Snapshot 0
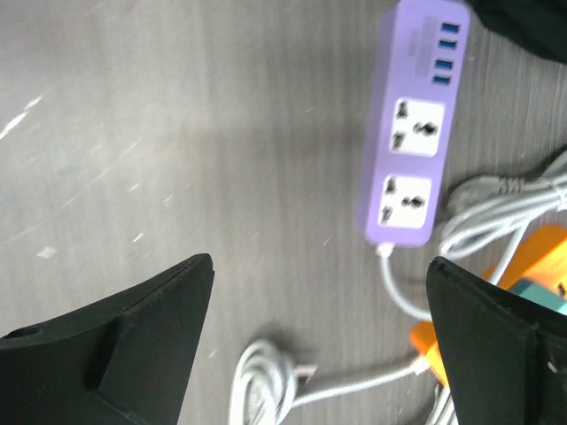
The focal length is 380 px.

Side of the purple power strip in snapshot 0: right.
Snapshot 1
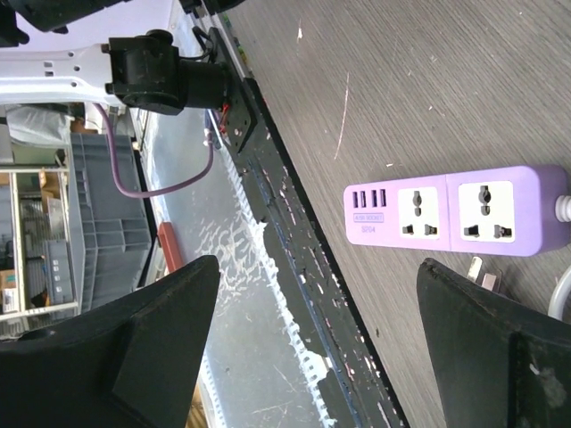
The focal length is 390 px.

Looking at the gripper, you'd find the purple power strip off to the right in this shot.
